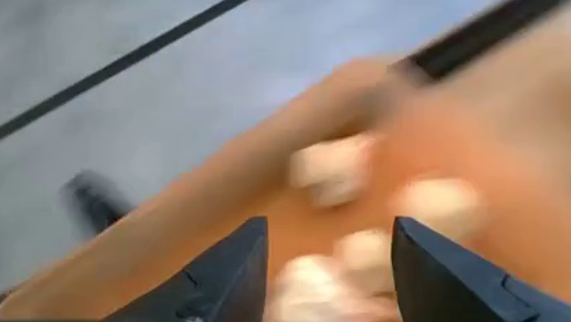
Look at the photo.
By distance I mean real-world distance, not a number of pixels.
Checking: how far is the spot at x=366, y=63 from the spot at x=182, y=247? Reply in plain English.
6.1 in or so.
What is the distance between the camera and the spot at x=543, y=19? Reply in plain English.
12.2 in or so.
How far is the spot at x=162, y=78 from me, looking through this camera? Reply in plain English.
Depth: 62.0 in.
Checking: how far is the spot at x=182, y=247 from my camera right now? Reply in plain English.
I'd say 10.6 in.
